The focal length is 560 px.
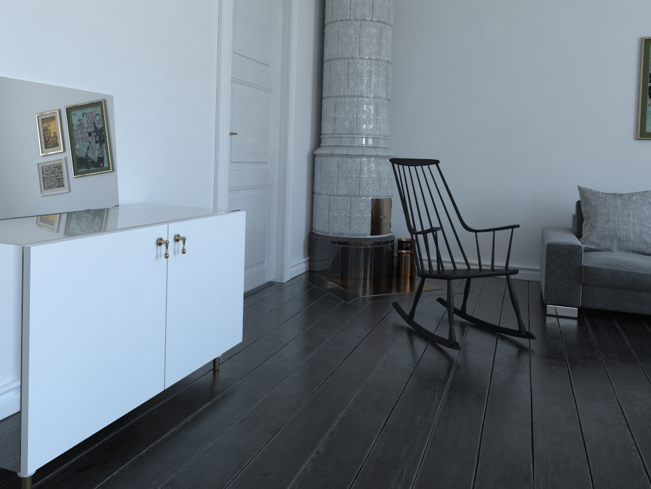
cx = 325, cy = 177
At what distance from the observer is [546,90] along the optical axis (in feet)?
15.5

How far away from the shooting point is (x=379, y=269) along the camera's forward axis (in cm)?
469

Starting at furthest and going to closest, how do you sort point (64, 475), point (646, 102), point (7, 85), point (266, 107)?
1. point (646, 102)
2. point (266, 107)
3. point (7, 85)
4. point (64, 475)

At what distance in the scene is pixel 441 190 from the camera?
5037 mm

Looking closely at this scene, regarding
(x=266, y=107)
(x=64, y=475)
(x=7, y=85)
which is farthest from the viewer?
(x=266, y=107)

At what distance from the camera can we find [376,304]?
12.6ft

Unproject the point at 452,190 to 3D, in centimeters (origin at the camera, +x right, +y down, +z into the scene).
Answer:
(113, 12, 500)

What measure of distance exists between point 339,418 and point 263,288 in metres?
2.11

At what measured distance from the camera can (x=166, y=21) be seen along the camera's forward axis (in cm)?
289

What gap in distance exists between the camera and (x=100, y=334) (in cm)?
173

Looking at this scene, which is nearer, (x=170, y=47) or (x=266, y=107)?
(x=170, y=47)

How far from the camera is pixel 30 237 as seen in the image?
5672mm

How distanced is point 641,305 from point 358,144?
2321mm

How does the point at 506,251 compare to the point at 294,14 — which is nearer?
the point at 294,14

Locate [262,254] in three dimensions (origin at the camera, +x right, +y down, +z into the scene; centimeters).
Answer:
(-47, 57, 419)

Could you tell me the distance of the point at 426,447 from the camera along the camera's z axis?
196 cm

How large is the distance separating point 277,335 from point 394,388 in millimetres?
879

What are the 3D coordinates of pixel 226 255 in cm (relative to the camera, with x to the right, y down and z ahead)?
(-43, 34, 245)

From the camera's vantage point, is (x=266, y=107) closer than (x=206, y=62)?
No

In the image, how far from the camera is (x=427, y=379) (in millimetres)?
2537

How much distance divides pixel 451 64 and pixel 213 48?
245 cm

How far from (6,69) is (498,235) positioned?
4.00m

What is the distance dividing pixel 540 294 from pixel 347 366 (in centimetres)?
222
